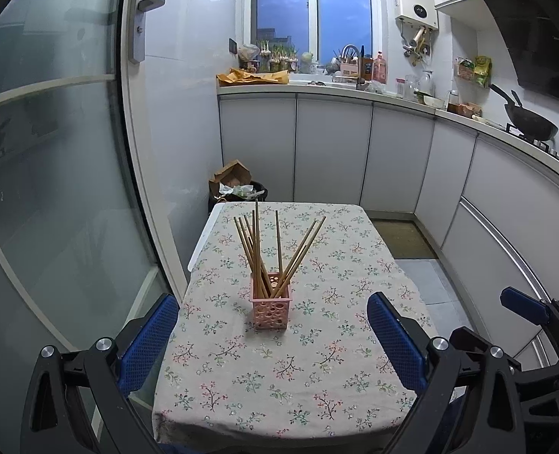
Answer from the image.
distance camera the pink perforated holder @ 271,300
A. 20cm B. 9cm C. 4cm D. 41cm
D

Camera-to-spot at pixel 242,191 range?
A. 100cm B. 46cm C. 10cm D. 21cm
A

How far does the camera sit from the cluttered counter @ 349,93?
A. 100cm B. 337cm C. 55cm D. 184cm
A

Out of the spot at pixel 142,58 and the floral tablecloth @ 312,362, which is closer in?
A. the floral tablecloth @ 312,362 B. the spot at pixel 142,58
B

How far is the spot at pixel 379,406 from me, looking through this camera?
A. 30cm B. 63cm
A

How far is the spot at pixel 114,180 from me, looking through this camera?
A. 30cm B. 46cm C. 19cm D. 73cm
A

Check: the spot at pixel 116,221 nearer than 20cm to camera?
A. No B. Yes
A

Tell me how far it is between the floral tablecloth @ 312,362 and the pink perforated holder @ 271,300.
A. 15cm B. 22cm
A

